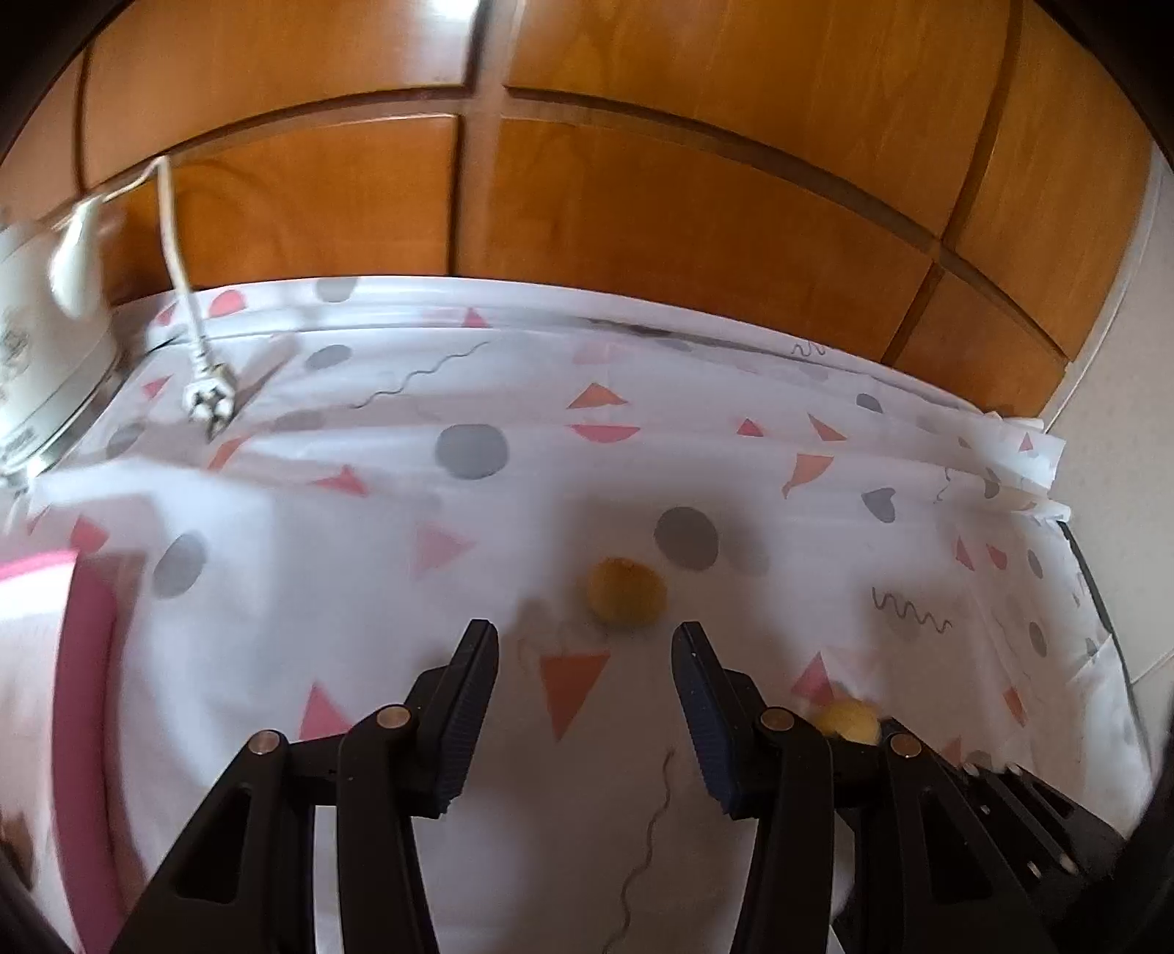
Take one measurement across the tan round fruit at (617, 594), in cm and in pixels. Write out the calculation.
Physical size ≈ 2.9 cm
Edge pixels: (584, 594), (666, 594)
Size in the image = 666 − 584 = 82 px
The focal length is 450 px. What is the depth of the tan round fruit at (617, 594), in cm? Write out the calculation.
Distance from the camera = focal length × physical size ÷ size in the image = 450 × 2.9 ÷ 82 = 15.9 cm
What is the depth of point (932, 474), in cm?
23.1
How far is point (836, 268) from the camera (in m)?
0.281
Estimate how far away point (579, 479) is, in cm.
19.5
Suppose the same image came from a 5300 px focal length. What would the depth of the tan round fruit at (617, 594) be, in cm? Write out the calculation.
Distance from the camera = focal length × physical size ÷ size in the image = 5300 × 2.9 ÷ 82 = 187.4 cm
